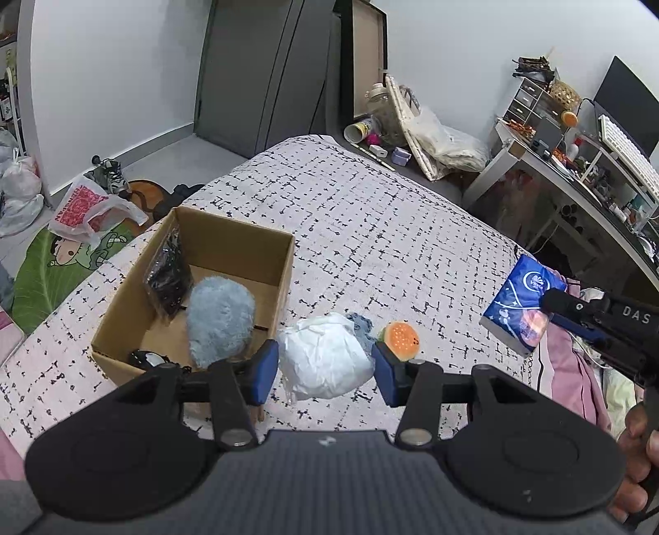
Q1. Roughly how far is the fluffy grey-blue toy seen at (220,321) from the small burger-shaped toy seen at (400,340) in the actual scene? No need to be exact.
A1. 21cm

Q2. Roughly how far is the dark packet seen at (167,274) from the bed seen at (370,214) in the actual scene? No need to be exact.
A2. 39cm

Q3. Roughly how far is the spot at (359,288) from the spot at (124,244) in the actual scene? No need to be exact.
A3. 87cm

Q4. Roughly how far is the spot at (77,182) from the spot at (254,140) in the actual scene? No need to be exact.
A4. 87cm

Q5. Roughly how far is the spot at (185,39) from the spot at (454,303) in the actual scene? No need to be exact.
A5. 154cm

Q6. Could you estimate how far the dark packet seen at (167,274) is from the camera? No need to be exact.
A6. 30cm

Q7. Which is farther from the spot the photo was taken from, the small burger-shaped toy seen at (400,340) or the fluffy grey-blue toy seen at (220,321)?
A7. the small burger-shaped toy

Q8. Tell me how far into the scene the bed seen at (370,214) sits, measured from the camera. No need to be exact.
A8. 57cm

